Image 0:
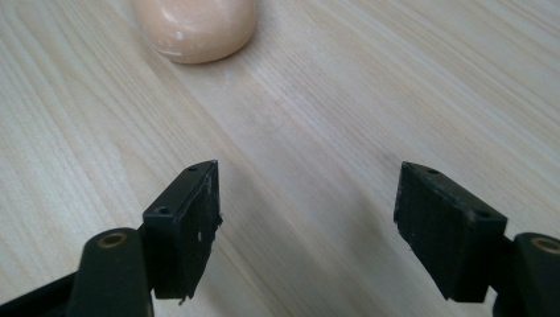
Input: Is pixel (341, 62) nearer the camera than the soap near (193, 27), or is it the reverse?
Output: The soap near (193, 27)
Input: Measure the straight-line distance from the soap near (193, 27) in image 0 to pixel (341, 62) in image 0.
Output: About 7.0 centimetres
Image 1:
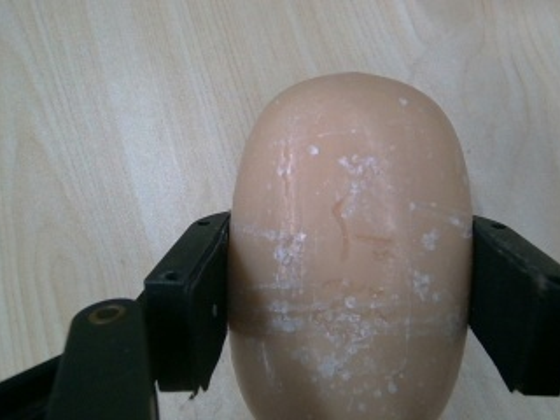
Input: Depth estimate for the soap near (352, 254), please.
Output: About 7.2 centimetres
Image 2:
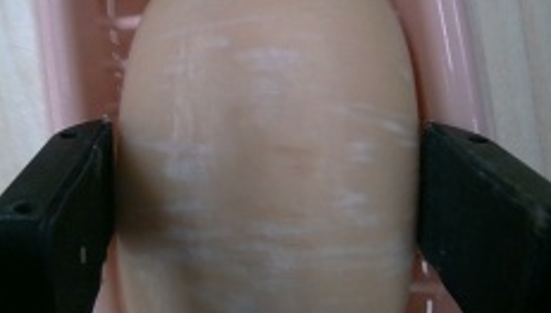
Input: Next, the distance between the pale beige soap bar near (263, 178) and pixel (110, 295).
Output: About 3.6 centimetres
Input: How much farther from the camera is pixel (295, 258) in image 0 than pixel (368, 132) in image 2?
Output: 3.5 centimetres
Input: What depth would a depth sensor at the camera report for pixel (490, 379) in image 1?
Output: About 12.8 centimetres
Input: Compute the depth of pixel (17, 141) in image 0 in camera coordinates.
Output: About 12.9 centimetres
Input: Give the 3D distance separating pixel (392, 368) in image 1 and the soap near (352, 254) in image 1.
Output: About 2.3 centimetres
